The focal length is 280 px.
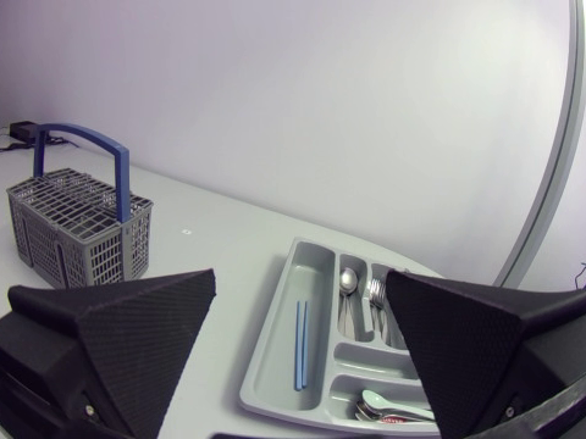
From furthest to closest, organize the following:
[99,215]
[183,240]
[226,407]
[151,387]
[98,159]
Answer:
[98,159] → [183,240] → [99,215] → [226,407] → [151,387]

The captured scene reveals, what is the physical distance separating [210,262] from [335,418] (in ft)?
1.118

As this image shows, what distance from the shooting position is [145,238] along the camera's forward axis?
370 millimetres

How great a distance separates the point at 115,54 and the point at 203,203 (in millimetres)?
645

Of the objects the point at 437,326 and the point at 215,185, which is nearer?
the point at 437,326

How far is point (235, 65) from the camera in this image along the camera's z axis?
679mm

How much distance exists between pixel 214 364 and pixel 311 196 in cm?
56.7

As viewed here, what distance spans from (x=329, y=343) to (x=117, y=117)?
927 millimetres

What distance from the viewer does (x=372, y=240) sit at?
31.83 inches

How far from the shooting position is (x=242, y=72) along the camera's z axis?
0.685m

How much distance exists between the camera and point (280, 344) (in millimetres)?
348

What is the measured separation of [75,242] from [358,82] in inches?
27.94

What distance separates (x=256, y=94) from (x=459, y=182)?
63.9 centimetres

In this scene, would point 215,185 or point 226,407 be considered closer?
point 226,407

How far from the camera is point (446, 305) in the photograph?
63 mm

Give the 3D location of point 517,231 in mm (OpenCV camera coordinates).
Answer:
(768, 52, 728)

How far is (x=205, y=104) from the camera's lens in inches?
28.54

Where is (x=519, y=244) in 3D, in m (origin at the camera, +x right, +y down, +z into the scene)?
(0.571, 0.073, 0.529)

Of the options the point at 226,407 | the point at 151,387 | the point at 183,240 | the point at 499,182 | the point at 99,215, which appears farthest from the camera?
the point at 499,182

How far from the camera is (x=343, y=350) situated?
320 millimetres

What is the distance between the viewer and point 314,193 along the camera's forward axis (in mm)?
780

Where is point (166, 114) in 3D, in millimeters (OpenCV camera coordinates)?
(-391, -318, 745)

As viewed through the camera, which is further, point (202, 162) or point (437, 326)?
point (202, 162)
